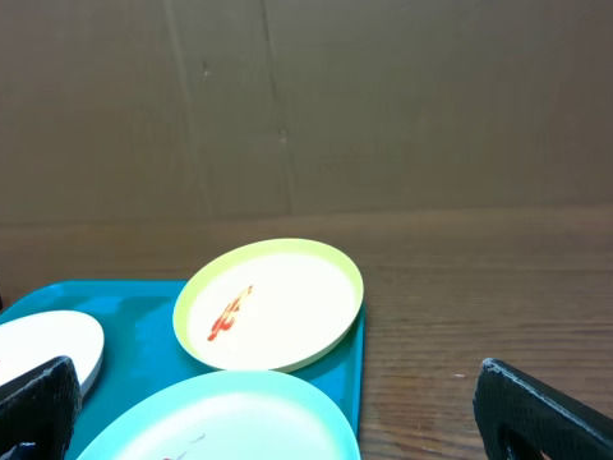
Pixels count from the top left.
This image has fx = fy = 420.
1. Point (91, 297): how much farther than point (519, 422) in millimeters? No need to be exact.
413
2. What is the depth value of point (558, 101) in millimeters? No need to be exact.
520
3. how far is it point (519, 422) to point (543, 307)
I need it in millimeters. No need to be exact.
359
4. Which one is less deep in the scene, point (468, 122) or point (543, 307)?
point (543, 307)
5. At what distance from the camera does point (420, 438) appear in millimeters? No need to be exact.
285
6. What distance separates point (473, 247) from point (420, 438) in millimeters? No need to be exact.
279
